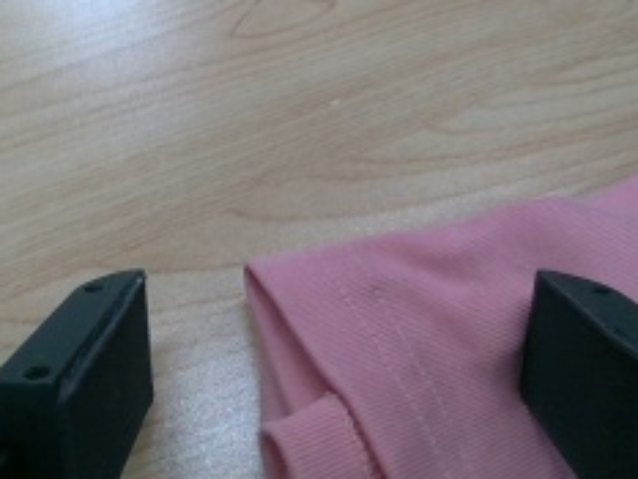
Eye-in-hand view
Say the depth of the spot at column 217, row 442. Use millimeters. 102 millimeters.
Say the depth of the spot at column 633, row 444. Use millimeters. 69 millimeters.
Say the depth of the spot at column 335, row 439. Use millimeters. 72 millimeters.
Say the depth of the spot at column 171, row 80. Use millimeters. 147 millimeters.
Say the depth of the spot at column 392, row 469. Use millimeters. 72 millimeters.
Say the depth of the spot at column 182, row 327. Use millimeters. 113 millimeters.
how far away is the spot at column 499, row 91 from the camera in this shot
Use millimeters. 155 millimeters.
